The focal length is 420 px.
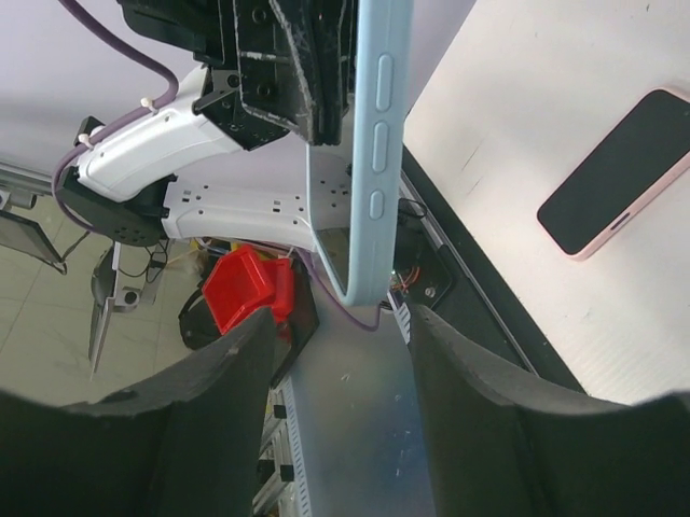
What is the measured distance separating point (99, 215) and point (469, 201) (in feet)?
1.395

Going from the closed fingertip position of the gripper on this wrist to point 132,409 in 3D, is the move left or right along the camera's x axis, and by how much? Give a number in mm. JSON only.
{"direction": "left", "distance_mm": 30}

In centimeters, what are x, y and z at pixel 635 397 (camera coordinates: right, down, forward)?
(22.0, 10.2, 31.7)

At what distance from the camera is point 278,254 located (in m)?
0.949

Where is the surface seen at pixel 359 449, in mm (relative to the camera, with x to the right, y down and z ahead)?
(19, 266, 601)

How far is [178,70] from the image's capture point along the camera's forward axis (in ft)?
2.167

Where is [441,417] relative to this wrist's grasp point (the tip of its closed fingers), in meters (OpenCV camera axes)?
(0.026, 0.021, -0.043)

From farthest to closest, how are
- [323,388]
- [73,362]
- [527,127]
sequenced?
1. [73,362]
2. [323,388]
3. [527,127]

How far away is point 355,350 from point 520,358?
0.312 m

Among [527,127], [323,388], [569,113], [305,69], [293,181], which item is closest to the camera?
[305,69]

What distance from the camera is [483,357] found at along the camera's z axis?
96 mm

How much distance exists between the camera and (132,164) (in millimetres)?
385

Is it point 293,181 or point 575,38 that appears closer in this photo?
point 575,38

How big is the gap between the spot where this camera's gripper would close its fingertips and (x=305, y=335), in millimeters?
686

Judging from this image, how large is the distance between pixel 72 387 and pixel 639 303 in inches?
112.37

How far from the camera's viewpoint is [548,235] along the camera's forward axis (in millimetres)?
418

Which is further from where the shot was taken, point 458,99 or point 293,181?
point 293,181

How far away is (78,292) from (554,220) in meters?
3.209

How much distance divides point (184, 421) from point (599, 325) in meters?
0.372

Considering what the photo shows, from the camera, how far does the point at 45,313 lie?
2660 millimetres

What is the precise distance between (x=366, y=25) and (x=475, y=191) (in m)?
0.466

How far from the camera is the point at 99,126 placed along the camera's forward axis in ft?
1.408

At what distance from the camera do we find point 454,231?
545mm

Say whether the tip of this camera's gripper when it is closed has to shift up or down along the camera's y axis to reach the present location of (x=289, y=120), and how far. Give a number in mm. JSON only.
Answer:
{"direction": "up", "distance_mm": 75}

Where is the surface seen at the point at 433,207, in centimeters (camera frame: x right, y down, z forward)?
(12.4, -8.0, 59.4)

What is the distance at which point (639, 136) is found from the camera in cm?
34.9

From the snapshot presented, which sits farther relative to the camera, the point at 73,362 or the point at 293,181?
the point at 73,362
